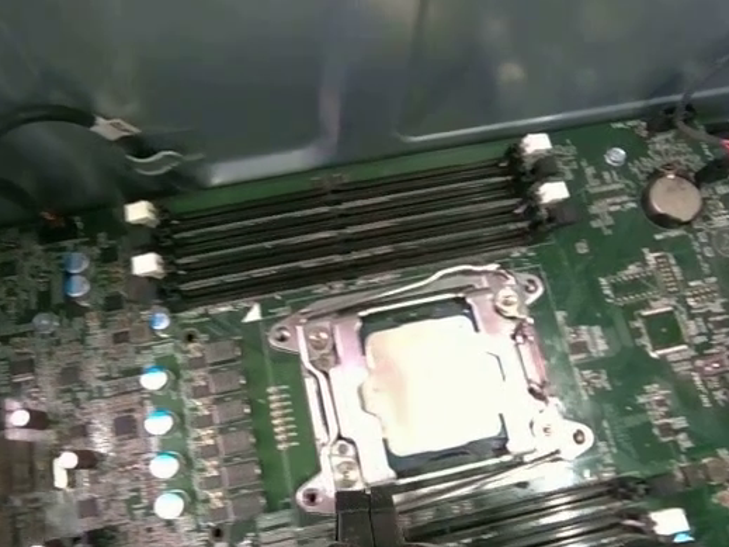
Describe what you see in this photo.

A green circuit board is seen from above, with a shiny metal processor held in a metal frame. Long black memory slots lie above and below it, and small electronic parts cover the rest of the board. A smooth grey metal panel runs along the top, and a dark gripper tip shows at the bottom edge.

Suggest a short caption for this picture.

A look inside a computer

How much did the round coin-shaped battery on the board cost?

The photo doesn't show what the battery cost.

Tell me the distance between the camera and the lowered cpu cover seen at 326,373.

191 millimetres

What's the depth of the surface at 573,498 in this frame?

187 millimetres

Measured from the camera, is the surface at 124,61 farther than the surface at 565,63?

no

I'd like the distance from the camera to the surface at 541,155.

215 millimetres

